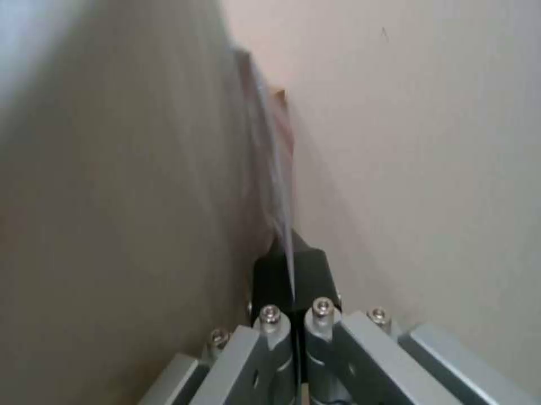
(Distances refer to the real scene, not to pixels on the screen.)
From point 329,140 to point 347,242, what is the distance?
18.0 centimetres

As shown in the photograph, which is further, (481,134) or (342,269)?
(342,269)

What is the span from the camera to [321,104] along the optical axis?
1.858 ft

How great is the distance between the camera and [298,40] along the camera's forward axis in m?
0.550

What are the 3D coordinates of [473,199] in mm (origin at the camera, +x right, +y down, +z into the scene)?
(372, -7, 503)

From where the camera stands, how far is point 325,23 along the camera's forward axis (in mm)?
522

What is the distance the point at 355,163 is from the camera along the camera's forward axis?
0.571m

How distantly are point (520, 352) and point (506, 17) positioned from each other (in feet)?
1.553

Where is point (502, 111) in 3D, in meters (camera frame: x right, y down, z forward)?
(0.383, -0.116, 0.451)

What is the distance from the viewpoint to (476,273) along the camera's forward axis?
0.536 m

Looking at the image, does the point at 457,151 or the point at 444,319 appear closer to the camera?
the point at 457,151

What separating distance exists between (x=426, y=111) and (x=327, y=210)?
243mm

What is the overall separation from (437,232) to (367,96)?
245 mm

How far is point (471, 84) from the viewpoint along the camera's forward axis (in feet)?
1.500

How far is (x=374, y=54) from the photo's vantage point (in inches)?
19.81

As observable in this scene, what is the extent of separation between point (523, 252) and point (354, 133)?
0.342m

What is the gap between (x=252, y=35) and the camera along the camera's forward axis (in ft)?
1.921

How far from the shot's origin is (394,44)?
48.6 cm

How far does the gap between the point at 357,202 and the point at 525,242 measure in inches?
11.61

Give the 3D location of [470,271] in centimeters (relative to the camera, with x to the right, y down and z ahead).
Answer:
(39.4, 10.0, 53.8)

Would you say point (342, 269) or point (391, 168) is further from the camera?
point (342, 269)
